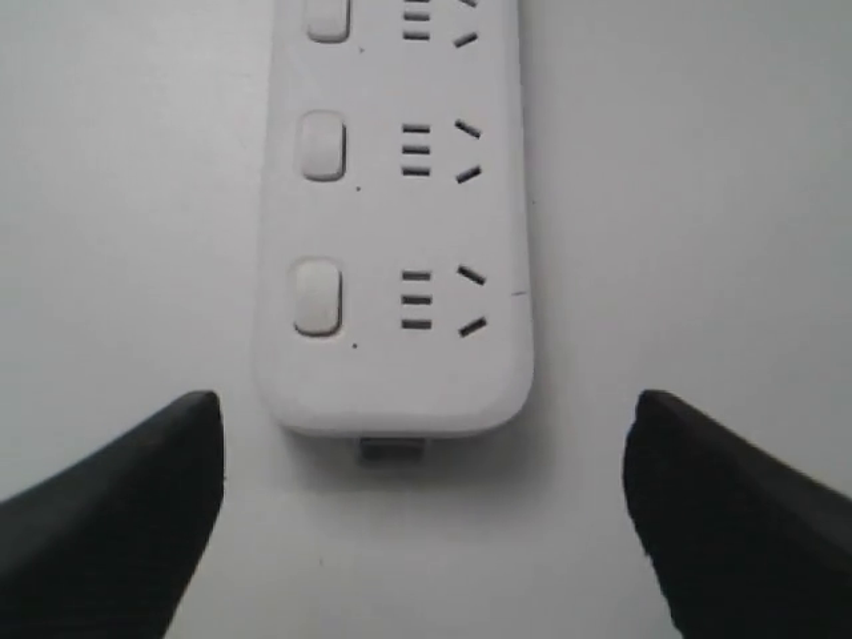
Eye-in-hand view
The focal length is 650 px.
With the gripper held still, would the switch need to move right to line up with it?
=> yes
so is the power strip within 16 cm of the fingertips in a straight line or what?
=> yes
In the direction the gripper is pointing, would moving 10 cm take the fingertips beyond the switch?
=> yes
